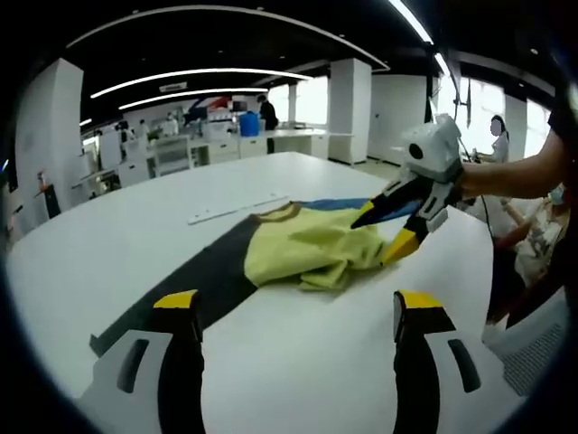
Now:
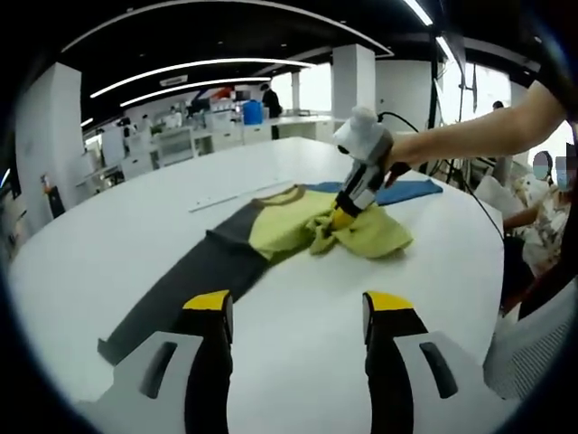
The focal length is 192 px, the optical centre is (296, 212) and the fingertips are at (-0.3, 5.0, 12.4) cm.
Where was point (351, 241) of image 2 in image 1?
[342, 259]
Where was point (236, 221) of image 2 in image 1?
[234, 235]
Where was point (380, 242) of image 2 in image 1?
[368, 259]
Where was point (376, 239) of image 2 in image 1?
[364, 255]
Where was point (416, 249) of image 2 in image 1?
[403, 265]
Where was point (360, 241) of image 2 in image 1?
[350, 259]
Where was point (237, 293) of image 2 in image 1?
[233, 306]
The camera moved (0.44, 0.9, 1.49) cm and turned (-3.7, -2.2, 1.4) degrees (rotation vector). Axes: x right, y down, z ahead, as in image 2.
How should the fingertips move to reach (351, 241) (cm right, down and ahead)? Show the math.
Same point in image 1: (342, 259)
Lens distortion: small
Corrected for the turn = (342, 259) rotated by (3.7, 2.2, -1.4) degrees = (350, 245)
Disparity in y = 245 - 241 = 4 px, too small to triangulate
Depth ~ 28.3 cm
Right of the camera ~ 8.4 cm
Down from the camera ~ 4.4 cm
From the fingertips = (right, down, depth) - fingertips = (8.4, 4.4, 28.3) - (-0.3, 5.0, 12.4) = (8.7, -0.6, 15.9) cm
Would the fingertips close on that exact spot? no
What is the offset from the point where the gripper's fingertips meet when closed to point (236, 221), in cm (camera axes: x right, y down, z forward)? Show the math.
Same point in image 1: (234, 235)
Lens distortion: small
Corrected for the turn = (234, 235) rotated by (3.7, 2.2, -1.4) degrees = (243, 224)
Disparity in x = 243 - 236 = 7 px, too small to triangulate
Depth ~ 36.5 cm
Right of the camera ~ -12.0 cm
Down from the camera ~ 1.6 cm
From the fingertips = (right, down, depth) - fingertips = (-12.0, 1.6, 36.5) - (-0.3, 5.0, 12.4) = (-11.7, -3.4, 24.1) cm
Would the fingertips close on that exact spot? no
